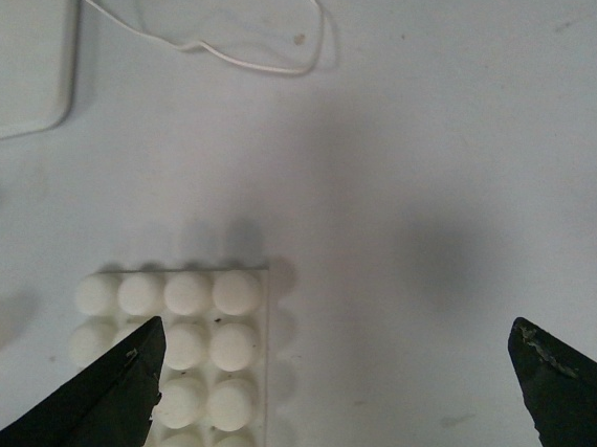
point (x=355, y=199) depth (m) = 0.27
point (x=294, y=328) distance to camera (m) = 0.25
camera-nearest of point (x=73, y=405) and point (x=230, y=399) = point (x=73, y=405)
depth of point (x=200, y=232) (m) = 0.28
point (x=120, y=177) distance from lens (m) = 0.30
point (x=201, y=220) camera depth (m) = 0.28
